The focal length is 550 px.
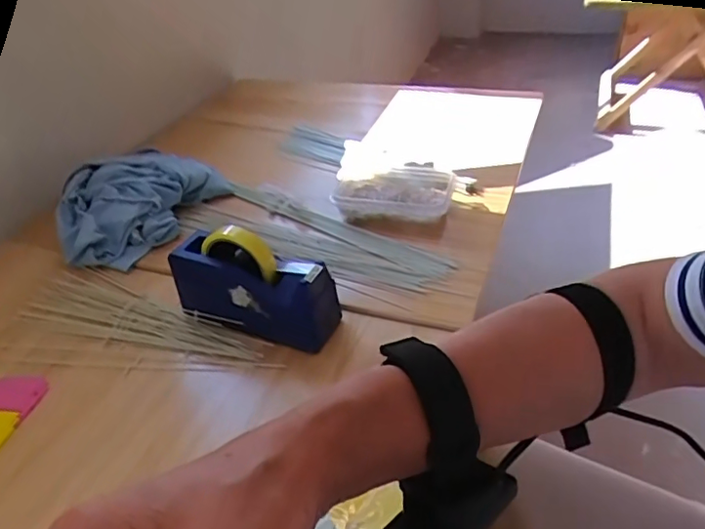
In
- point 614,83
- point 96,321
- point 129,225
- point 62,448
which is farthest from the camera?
point 614,83

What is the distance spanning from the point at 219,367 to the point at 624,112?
1.764m

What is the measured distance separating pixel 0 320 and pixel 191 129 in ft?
2.156

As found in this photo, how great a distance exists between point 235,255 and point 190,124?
706 mm

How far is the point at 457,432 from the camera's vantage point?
246 millimetres

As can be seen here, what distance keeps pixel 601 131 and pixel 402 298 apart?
1.590 meters

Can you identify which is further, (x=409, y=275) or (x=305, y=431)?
(x=409, y=275)

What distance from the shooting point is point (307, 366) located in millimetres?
638

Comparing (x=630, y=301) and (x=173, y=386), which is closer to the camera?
(x=630, y=301)

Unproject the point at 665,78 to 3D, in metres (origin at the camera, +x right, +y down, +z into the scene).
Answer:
(1.053, -0.626, 1.853)

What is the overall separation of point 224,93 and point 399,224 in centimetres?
64.4

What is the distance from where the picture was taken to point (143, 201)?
34.17 inches

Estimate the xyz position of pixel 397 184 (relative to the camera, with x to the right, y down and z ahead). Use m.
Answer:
(0.073, -0.127, 0.880)

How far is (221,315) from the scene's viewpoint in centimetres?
68.3

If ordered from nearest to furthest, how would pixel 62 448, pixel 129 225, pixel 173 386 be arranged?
pixel 62 448 < pixel 173 386 < pixel 129 225

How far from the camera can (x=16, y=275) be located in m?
0.847

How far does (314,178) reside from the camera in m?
1.050

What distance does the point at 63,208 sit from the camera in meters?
0.864

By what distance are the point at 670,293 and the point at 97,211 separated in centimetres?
81.3

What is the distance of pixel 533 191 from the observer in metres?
1.750

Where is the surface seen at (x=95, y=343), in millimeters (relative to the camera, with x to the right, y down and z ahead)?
(-323, 99, 690)

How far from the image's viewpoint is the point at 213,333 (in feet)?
2.234

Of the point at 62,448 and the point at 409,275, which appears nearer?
the point at 62,448
